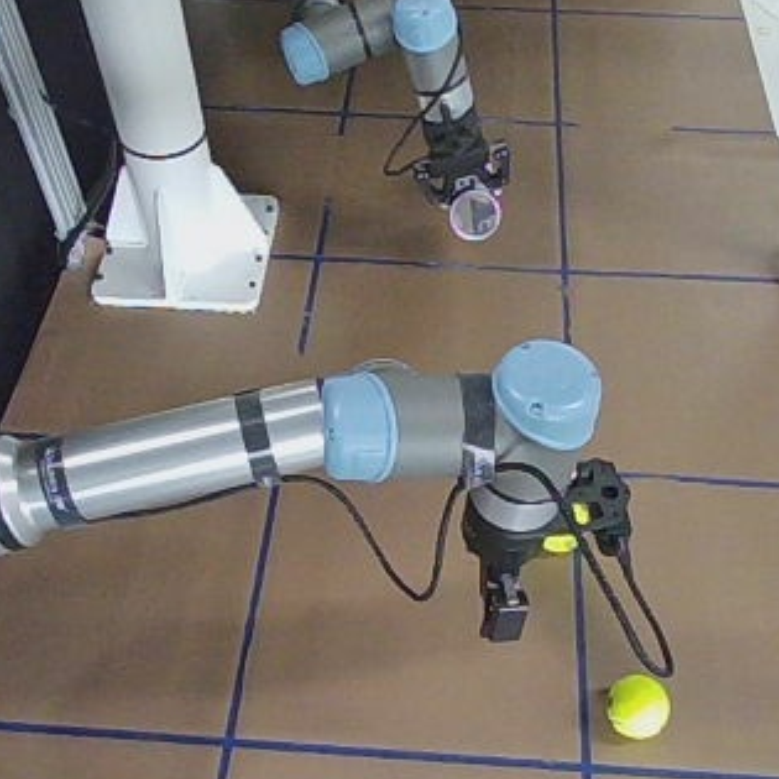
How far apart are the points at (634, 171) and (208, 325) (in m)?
0.803
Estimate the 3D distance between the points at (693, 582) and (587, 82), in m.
1.108
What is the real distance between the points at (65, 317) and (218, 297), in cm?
23.5
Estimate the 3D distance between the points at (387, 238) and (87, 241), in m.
0.479
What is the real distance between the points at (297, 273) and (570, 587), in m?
0.679
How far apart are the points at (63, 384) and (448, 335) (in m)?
0.570
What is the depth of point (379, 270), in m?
1.461
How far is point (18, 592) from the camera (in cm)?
112.7
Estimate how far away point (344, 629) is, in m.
1.102
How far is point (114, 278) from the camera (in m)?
1.434
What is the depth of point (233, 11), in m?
1.914
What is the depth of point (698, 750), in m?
1.015
